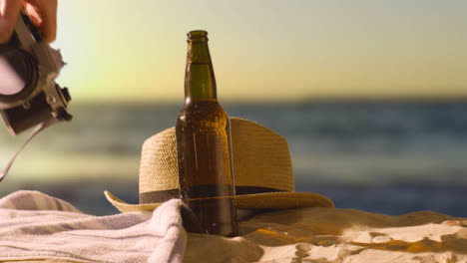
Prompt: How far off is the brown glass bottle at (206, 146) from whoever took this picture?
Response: 92.4 cm.

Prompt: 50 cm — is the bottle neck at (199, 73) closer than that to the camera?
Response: No.

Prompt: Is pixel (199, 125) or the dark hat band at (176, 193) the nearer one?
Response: Pixel (199, 125).

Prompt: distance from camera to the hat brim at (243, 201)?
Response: 104.9 cm.

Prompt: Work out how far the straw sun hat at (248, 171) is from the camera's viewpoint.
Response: 113.6 cm.

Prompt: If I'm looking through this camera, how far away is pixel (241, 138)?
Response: 114.7 cm.

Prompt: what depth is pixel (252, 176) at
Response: 113.7 cm.

